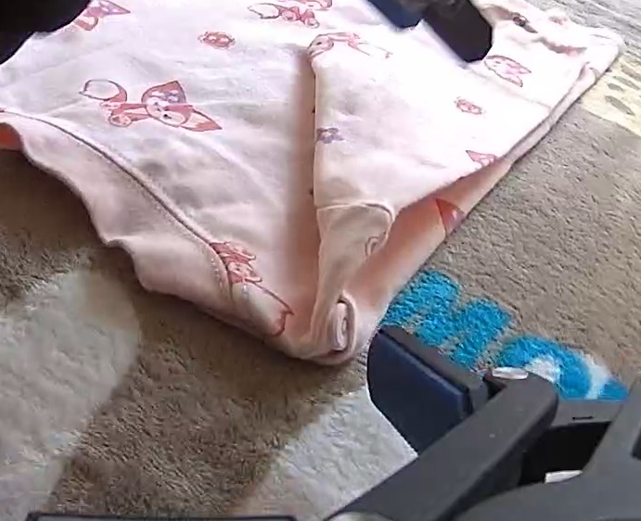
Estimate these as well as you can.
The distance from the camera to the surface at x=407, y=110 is 271 mm.
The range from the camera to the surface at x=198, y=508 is 146 mm.
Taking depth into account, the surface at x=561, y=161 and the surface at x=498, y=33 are 118 mm apart.
